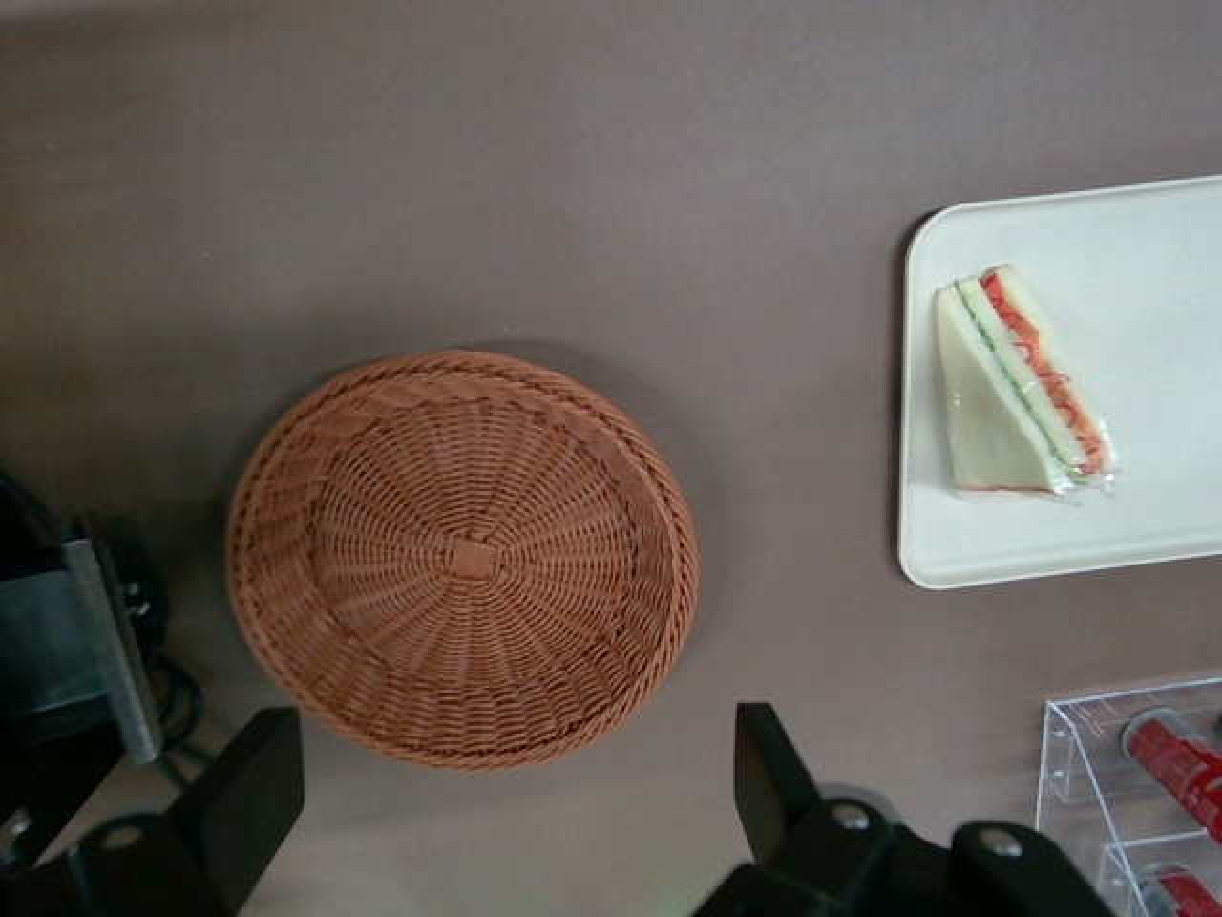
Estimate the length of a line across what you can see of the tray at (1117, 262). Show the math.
Actual size ≈ 26.7 cm
Opposite edges: (1059, 195), (1059, 574)
Size in pixels = 574 - 195 = 379 px
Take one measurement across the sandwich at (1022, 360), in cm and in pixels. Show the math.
Actual size ≈ 14.2 cm
Opposite edges: (1012, 268), (1038, 492)
Size in pixels = √((1038 - 1012)² + (492 - 268)²) = 226 px
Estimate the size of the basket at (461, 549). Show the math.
Actual size ≈ 28.6 cm
Opposite edges: (228, 560), (695, 560)
Size in pixels = 695 - 228 = 467 px
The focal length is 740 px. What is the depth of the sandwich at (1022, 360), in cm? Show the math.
Distance = focal length · actual size / size in pixels = 740 · 14.2 / 226 = 46.5 cm
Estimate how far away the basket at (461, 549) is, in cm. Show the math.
Distance = focal length · actual size / size in pixels = 740 · 28.6 / 467 = 45.3 cm
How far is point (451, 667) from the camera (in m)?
0.532
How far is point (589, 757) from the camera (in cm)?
58.4
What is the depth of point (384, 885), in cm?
61.9
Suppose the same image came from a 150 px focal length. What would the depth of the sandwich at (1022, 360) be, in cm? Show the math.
Distance = focal length · actual size / size in pixels = 150 · 14.2 / 226 = 9.4 cm
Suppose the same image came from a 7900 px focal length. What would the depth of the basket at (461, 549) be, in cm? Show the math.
Distance = focal length · actual size / size in pixels = 7900 · 28.6 / 467 = 483.8 cm
